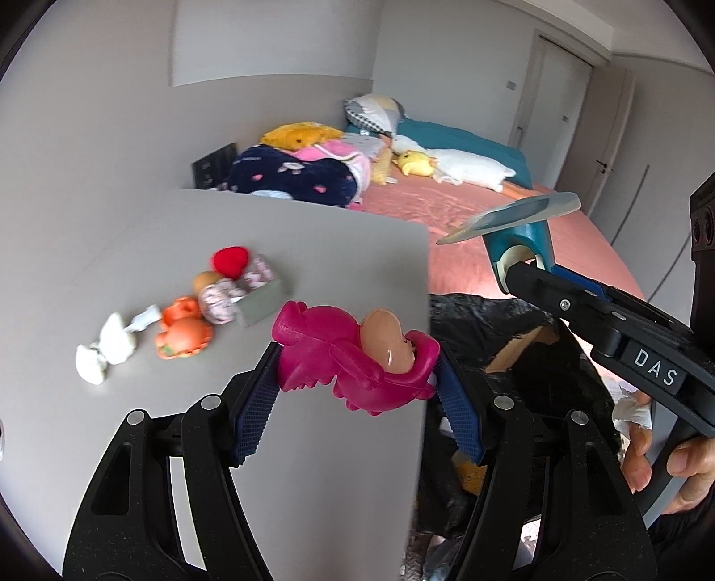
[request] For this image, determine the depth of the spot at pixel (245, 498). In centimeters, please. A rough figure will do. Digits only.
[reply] 14
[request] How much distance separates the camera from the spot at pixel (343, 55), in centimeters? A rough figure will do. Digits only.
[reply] 118
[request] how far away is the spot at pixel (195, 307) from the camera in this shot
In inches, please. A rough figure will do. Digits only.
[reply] 9
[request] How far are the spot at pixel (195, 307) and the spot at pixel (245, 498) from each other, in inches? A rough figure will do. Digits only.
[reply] 7
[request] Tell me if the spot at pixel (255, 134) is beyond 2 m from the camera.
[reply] Nope.
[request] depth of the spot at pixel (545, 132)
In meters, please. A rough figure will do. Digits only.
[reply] 2.95
